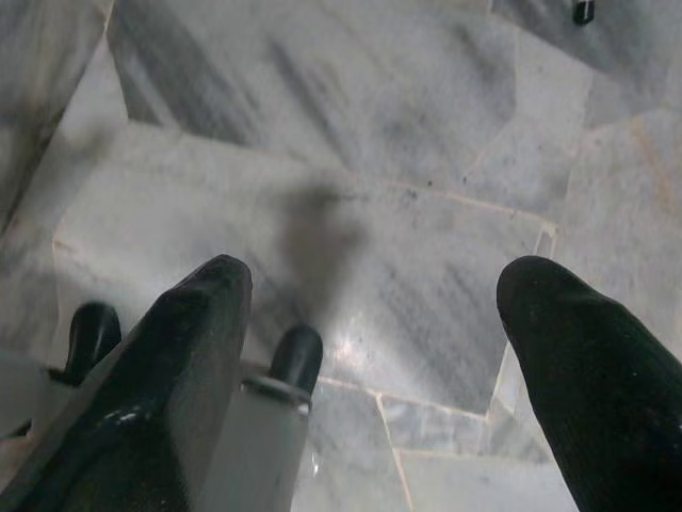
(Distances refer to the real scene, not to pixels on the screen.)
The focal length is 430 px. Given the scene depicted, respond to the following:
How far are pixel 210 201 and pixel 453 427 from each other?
0.50 m

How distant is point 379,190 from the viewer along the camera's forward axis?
26.49 inches

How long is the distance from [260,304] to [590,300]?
1.962ft

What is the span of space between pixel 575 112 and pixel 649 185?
6.56 inches

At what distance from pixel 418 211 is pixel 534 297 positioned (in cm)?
59.5

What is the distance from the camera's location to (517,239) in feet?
2.21

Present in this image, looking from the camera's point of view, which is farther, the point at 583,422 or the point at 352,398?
the point at 352,398

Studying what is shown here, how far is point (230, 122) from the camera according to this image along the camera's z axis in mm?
681

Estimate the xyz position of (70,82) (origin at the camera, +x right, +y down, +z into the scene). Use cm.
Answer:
(-42.7, -26.4, 68.3)

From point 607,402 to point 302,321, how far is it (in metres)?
0.59

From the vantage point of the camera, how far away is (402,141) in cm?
68.4

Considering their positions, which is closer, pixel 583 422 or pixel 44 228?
pixel 583 422

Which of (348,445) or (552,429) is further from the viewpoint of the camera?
(348,445)

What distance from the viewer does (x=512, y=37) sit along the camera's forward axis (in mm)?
710

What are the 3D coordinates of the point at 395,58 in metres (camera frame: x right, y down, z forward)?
(0.090, -0.311, 0.700)

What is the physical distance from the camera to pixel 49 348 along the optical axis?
24.96 inches

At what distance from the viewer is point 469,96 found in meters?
0.70

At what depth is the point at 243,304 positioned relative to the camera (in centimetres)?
9.1

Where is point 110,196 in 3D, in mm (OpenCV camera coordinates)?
(-352, -81, 660)

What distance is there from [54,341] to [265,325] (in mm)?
311

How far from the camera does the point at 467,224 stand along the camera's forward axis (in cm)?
67.1
